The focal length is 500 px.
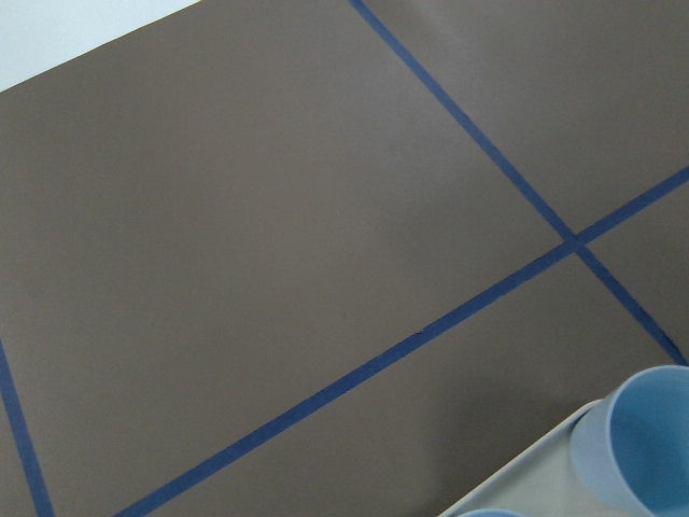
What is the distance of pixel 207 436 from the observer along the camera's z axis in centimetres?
32.4

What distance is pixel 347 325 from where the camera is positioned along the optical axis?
0.349 metres

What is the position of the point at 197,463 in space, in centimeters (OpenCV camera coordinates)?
(-9.3, 12.8, 31.7)

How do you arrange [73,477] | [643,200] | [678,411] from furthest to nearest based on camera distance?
[643,200]
[73,477]
[678,411]

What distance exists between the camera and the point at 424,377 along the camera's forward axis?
0.330 m

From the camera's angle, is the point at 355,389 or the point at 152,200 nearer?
the point at 355,389

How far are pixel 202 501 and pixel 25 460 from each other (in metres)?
0.123

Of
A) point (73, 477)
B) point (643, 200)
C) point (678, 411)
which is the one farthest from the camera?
point (643, 200)

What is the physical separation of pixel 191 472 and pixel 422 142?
0.968 feet

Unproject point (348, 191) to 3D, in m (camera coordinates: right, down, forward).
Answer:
(0.003, -0.055, 0.394)

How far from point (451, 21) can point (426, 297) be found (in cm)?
27.4

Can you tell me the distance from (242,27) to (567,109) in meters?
0.304

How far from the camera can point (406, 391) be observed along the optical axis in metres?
0.327

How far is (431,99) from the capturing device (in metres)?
0.427

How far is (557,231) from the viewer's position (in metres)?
0.368

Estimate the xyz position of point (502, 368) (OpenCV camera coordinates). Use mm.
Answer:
(103, 71, 330)

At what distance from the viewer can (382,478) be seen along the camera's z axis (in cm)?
30.6

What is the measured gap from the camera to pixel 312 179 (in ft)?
1.315

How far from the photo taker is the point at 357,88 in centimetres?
43.6

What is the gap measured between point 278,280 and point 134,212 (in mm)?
134

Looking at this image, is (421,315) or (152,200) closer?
(421,315)

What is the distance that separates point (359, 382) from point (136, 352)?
0.157 m

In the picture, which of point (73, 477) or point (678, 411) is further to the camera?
point (73, 477)
